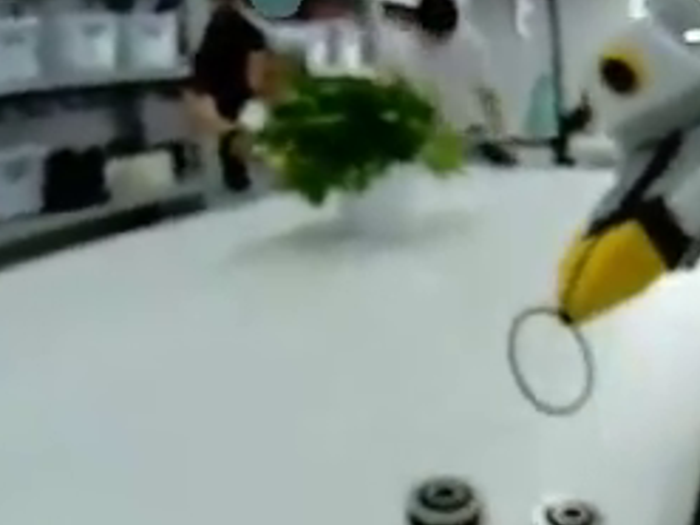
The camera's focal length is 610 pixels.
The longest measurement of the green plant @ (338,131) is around 0.30 m.
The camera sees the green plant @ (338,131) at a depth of 0.94 m.
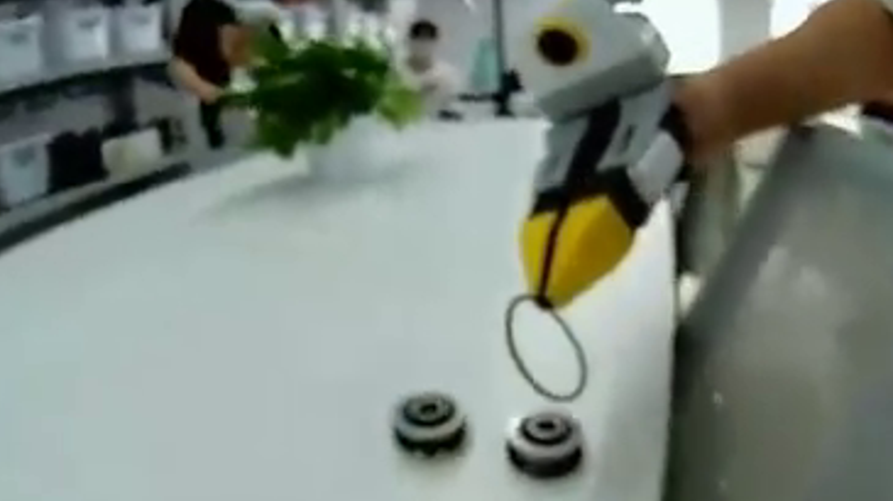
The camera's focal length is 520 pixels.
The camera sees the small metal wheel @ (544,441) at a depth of 0.26 m.
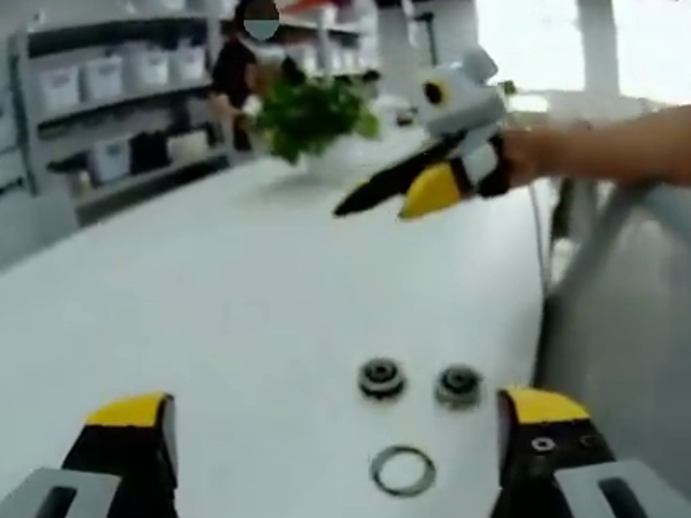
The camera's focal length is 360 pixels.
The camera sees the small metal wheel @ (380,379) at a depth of 0.29 m.
